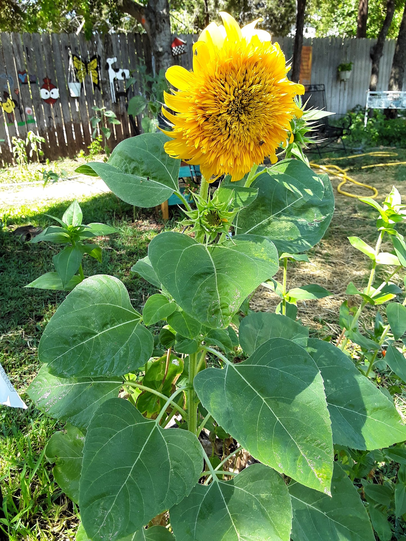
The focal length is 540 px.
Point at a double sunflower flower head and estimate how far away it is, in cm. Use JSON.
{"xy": [230, 102], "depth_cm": 49.7}
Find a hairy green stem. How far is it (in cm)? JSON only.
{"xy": [367, 291], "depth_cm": 88.6}
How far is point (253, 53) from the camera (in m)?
0.497
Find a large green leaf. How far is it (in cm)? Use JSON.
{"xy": [274, 409], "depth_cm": 53.2}
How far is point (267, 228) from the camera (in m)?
0.635
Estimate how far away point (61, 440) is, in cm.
70.8
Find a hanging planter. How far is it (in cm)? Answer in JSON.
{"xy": [73, 80], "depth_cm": 354.9}
